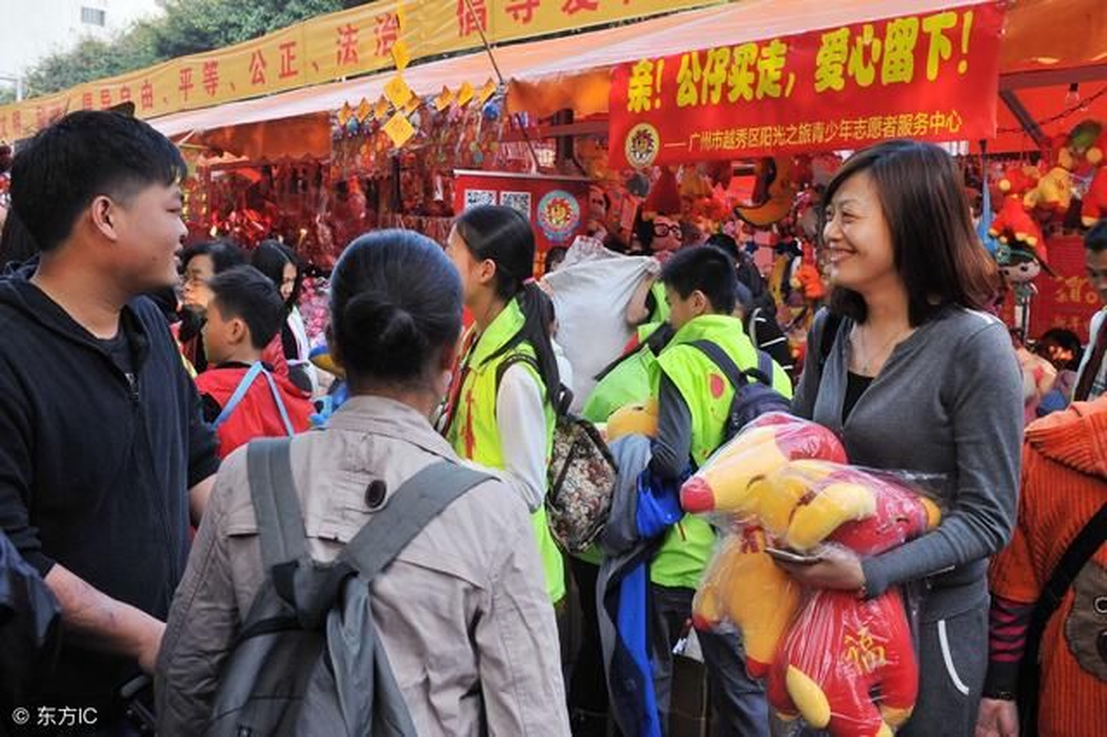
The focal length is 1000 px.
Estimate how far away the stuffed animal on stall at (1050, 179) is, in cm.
437.9
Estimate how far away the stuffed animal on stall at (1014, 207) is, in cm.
450.4
